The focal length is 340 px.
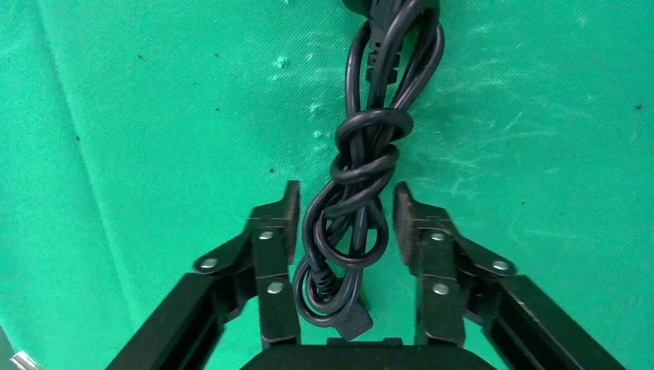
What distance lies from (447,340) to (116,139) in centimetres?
23.1

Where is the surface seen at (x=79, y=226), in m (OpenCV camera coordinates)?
(-0.192, 0.029, 0.256)

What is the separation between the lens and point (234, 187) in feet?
0.729

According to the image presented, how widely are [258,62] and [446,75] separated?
4.04 inches

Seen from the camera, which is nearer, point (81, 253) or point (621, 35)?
point (621, 35)

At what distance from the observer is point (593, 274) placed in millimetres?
205

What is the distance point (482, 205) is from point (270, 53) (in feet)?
0.495

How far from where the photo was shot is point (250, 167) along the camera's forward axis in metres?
0.215

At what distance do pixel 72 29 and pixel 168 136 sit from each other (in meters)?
0.080

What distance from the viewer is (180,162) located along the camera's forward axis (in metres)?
0.221

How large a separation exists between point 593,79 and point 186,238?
26.5cm

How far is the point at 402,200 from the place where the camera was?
0.152 metres

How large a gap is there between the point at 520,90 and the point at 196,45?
0.178 m

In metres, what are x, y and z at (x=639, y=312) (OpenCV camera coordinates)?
(0.197, 0.078, 0.210)

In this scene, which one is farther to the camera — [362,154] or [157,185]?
[157,185]

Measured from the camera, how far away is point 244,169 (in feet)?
0.709

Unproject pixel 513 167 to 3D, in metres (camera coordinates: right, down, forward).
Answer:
(0.104, -0.012, 0.188)

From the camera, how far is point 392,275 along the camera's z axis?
22.9 centimetres

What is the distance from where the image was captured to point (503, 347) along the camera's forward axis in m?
0.101

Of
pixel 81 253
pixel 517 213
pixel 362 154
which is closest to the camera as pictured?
pixel 362 154

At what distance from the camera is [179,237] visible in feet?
0.805

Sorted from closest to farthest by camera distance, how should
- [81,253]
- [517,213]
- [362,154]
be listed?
[362,154]
[517,213]
[81,253]
